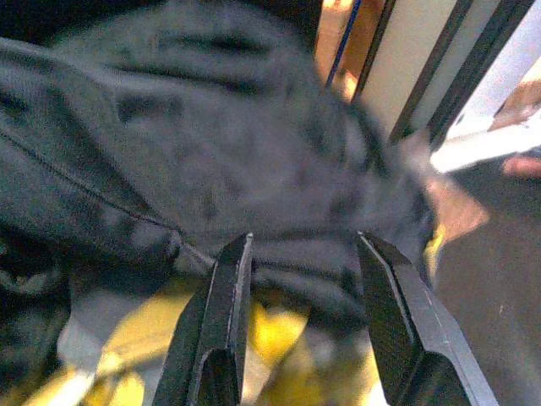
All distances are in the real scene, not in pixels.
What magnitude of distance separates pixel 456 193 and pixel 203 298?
101.1 centimetres

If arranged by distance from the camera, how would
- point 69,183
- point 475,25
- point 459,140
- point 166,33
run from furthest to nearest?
point 459,140 > point 475,25 > point 166,33 > point 69,183

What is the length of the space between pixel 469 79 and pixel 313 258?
3.163 feet

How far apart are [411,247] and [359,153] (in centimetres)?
5.4

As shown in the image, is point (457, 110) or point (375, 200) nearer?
point (375, 200)

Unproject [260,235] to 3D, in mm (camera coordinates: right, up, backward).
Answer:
(-4, -14, -132)

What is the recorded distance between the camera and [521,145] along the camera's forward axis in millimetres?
1084

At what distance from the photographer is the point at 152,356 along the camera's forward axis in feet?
0.443

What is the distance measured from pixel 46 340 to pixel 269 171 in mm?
120

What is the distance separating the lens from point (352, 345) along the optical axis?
0.142 m

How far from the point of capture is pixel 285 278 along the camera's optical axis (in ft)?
0.422

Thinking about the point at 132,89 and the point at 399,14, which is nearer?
the point at 132,89

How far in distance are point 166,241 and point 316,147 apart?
91mm

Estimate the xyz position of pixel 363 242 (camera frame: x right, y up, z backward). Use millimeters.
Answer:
(29, -13, -106)

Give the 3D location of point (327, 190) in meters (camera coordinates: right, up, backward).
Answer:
(0.026, 0.004, -0.157)

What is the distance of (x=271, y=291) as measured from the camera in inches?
5.49

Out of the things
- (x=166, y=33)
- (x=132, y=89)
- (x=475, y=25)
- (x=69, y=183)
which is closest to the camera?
(x=69, y=183)

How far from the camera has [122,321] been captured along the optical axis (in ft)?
0.454

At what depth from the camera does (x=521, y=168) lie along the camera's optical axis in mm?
990

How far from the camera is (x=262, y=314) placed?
0.454 ft

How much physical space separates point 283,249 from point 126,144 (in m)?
0.085

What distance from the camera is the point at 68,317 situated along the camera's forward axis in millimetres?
144

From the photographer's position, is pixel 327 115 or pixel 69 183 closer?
pixel 69 183
